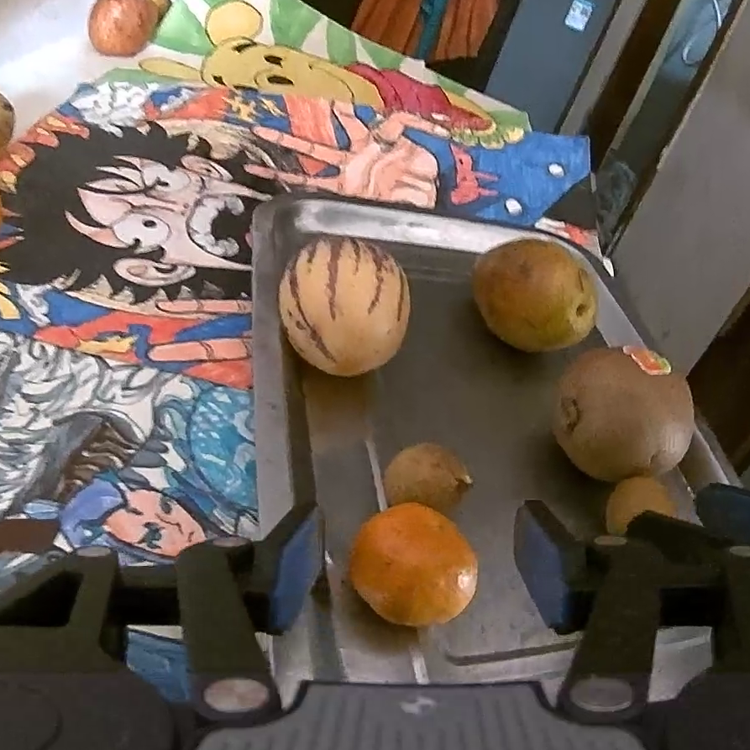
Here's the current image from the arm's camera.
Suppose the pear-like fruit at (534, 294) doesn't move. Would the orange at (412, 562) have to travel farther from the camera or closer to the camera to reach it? farther
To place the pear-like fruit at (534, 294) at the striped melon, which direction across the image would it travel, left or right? left
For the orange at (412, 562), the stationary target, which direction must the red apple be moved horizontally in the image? right
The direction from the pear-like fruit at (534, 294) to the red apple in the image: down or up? up
